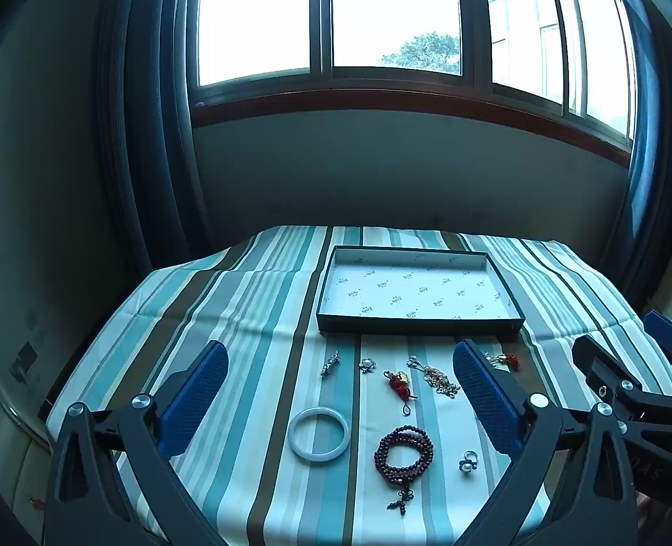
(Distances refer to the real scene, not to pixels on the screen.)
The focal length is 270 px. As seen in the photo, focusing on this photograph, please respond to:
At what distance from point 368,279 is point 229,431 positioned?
36.6cm

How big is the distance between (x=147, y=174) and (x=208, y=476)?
33.82 inches

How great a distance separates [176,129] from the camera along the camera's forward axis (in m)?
0.72

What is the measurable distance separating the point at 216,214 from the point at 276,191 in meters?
0.29

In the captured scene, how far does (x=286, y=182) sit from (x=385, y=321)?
2.383 ft

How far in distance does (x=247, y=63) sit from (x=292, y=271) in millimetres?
883

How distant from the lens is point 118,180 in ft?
1.99

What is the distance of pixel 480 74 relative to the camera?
0.74m

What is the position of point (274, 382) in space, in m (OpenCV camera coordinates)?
(-0.082, 0.147, 0.337)

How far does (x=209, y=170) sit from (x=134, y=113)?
0.40 m

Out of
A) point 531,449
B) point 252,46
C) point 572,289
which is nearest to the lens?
point 531,449

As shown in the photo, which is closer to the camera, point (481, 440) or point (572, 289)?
point (481, 440)

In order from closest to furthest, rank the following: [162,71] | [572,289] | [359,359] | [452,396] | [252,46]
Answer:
[452,396] < [359,359] < [572,289] < [162,71] < [252,46]

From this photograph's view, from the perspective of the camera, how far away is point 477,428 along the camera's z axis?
25.8 cm

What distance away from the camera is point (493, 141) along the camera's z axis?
2.547ft

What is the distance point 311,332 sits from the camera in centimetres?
41.3

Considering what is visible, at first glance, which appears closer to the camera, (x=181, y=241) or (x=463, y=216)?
(x=181, y=241)

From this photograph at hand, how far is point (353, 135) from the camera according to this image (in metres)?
0.83

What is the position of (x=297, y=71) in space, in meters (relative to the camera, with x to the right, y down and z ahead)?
(-0.143, -0.732, 0.786)

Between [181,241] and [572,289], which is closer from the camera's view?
[572,289]

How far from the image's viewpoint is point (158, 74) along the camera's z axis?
1.792 ft

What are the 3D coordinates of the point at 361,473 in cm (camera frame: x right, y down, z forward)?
(2.6, 21.4, 23.1)

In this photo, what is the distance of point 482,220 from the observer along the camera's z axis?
951 mm
